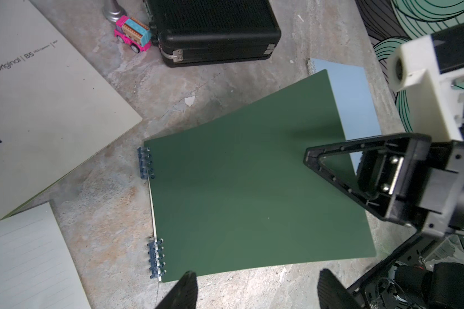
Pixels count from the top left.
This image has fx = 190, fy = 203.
Would a gripper entering from the left border of the photo reach the beige notebook located at column 61, row 113 sooner than one entering from the right border? yes
If the dark green notebook located at column 245, row 210 were nudged slightly to the left from the camera's view, would the dark green notebook located at column 245, row 210 and the beige notebook located at column 61, row 113 end up further apart or closer together? closer together
To group a napkin with the lined page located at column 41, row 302, which side of the photo, left or right, should it be placed on? left
If the pink toy car stays put and the lined page is nudged sideways toward it, is the lined page nudged right or left? right
Suppose a sheet of paper hides the photo's left half. Would most of the pink toy car be hidden? yes
